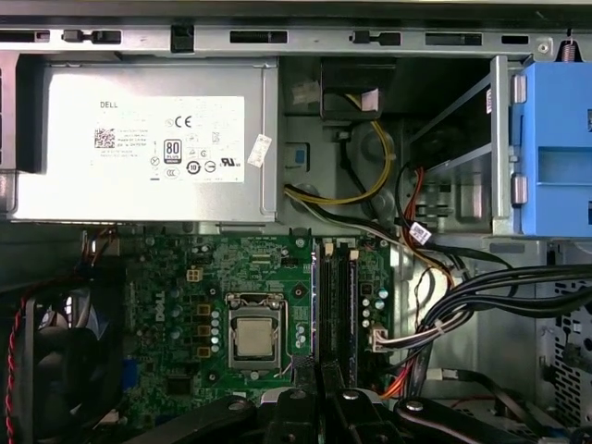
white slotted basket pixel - no white slotted basket in view
the spot at (x=338, y=215) z distance from camera - 32 cm
